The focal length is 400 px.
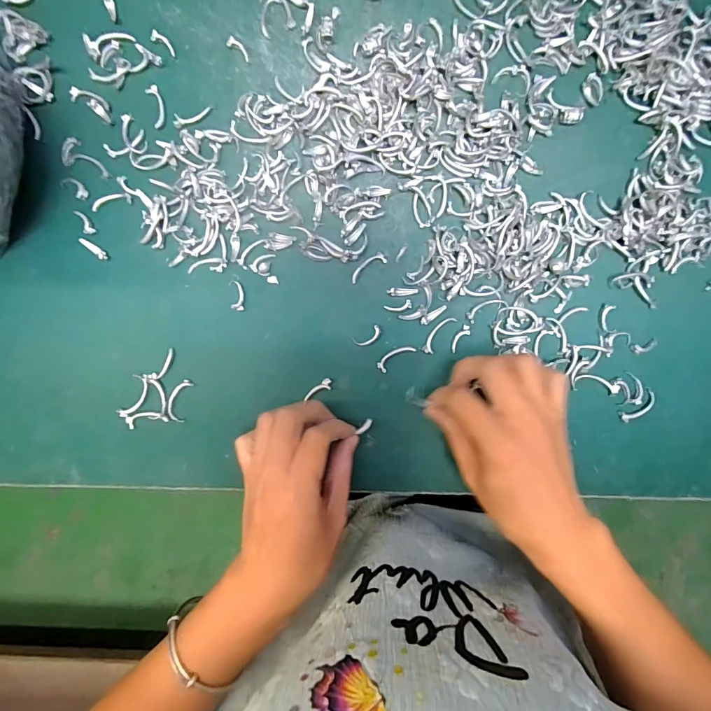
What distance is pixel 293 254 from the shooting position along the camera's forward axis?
29.2cm

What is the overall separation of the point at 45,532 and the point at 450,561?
1154 mm

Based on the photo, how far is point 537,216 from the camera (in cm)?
29.4

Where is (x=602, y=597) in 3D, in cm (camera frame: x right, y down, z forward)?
(14.9, 14.6, 24.2)

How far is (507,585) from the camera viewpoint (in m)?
0.265

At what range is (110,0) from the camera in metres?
0.287

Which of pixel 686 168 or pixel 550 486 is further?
pixel 686 168

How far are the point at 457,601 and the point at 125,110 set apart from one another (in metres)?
0.396

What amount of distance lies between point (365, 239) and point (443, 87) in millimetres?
123

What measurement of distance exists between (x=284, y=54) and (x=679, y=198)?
12.01 inches

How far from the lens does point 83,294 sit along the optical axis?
291 millimetres

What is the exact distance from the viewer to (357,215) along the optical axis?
0.292 meters

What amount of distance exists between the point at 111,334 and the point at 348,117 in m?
0.233

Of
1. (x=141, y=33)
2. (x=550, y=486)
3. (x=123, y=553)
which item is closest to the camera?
(x=550, y=486)

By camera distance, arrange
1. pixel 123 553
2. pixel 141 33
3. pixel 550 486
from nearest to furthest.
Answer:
pixel 550 486, pixel 141 33, pixel 123 553

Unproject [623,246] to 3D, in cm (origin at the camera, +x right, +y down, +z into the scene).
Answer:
(19.4, -7.9, 29.2)

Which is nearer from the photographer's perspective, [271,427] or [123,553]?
[271,427]

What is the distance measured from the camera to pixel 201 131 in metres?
0.290

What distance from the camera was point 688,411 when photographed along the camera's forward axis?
0.999 ft

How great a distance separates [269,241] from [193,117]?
0.342 ft

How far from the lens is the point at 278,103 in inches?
11.45

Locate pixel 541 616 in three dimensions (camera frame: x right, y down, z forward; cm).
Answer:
(10.7, 15.0, 23.1)
